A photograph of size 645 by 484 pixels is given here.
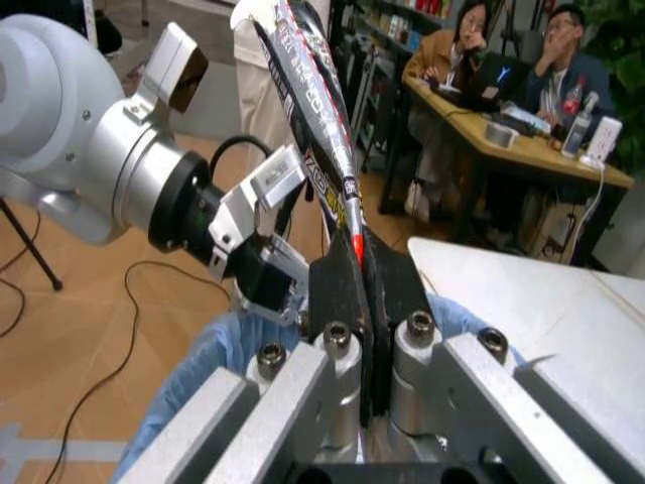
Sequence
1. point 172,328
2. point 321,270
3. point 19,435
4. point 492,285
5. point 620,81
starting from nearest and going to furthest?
point 321,270, point 492,285, point 19,435, point 172,328, point 620,81

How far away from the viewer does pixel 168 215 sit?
248 millimetres

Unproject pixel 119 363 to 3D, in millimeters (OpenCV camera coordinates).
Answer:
(-723, 321, 1164)

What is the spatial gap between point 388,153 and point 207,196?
2129 millimetres

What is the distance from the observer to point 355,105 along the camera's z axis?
3048mm

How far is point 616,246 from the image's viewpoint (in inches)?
94.05

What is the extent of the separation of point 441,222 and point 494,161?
119.1 centimetres

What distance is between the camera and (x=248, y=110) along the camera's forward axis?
102.4cm

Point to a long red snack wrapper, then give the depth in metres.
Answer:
(319,120), 0.138 metres

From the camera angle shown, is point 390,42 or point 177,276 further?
point 390,42

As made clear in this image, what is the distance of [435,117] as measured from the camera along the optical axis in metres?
1.679

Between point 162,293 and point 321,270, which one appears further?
point 162,293

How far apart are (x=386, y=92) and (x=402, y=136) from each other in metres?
0.255

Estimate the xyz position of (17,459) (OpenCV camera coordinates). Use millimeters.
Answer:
(-847, 450, 907)

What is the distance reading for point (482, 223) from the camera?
7.302 ft

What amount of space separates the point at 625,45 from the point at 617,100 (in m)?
0.249

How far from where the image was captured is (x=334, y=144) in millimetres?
136

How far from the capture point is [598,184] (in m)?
1.433
